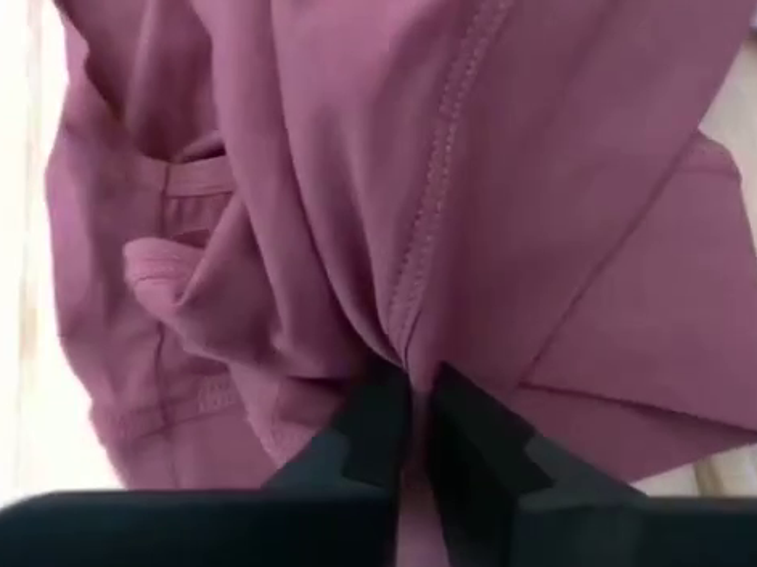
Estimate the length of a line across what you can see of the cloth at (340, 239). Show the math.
Real span ~ 15.7 cm
Opposite edges: (53, 245), (747, 232)
Span in pixels = sqrt((747 - 53)**2 + (245 - 232)**2) = 694 px
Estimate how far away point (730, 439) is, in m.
0.098
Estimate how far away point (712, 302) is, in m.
0.101
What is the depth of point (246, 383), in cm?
11.7
